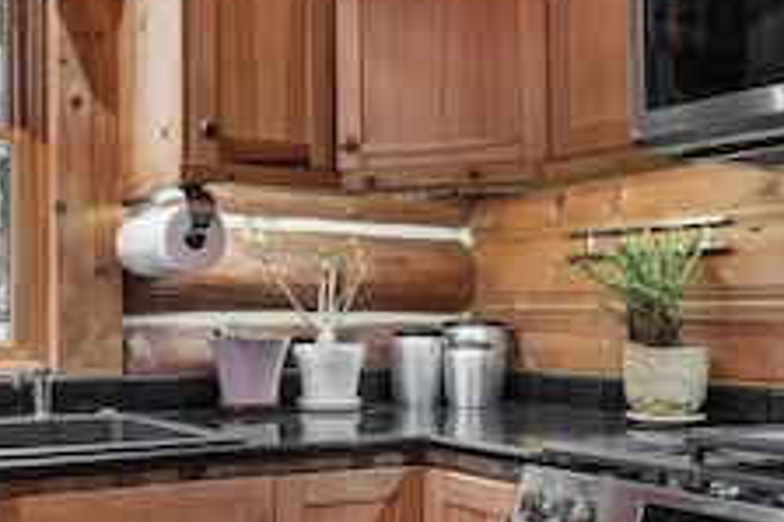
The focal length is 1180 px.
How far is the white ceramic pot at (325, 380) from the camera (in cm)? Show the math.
Edge pixels: (292, 354), (365, 354)
Physical size ≈ 16.2 cm
Apparent size = 365 - 292 = 73 px
Distance from the camera = focal length * physical size / apparent size = 1180 * 16.2 / 73 = 261.9 cm
